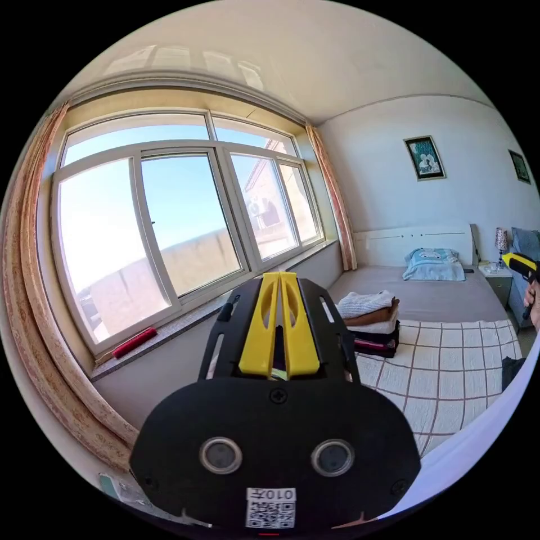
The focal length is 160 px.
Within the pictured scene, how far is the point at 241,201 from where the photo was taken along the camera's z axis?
4.131 feet

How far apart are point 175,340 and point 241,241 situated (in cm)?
88.2

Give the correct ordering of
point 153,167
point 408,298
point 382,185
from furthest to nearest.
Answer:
point 382,185 > point 408,298 > point 153,167

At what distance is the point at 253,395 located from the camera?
4.7 centimetres

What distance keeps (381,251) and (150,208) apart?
263.3cm

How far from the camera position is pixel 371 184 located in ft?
5.669

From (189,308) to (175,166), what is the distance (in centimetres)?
106.1

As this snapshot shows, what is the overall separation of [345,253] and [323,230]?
47.9cm

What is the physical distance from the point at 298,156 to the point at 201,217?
1820mm

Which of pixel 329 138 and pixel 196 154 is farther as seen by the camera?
pixel 329 138

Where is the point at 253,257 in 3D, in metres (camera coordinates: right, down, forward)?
(-0.160, -0.155, 1.331)

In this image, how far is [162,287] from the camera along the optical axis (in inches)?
33.57

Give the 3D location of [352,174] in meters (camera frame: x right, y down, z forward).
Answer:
(1.160, -1.467, 1.850)

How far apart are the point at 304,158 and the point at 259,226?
146.9cm

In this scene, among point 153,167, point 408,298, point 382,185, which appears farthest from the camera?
point 382,185

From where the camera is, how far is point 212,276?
1.158 m

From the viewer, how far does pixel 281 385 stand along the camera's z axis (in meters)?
0.050

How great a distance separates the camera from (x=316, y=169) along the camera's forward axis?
1909 mm

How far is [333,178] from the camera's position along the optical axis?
1.840 metres

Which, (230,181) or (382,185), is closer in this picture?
(230,181)

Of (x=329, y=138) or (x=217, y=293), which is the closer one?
(x=217, y=293)

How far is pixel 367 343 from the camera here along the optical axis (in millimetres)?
755

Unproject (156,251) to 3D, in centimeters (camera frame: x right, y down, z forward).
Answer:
(-72.1, -14.8, 81.9)
